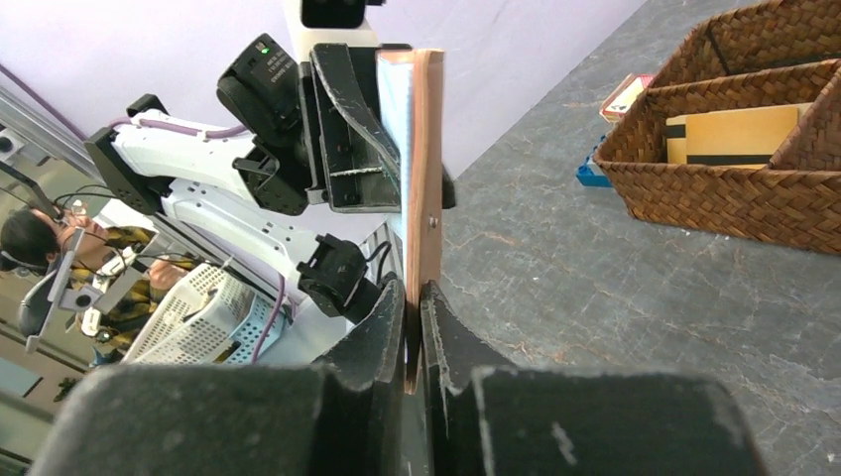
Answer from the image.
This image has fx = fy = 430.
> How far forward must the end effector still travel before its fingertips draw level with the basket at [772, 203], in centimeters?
10.8 centimeters
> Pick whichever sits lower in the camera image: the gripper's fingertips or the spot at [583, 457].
The spot at [583, 457]
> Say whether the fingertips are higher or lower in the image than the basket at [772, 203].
Lower
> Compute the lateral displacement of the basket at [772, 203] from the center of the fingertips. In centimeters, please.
Right by 22.7 centimeters
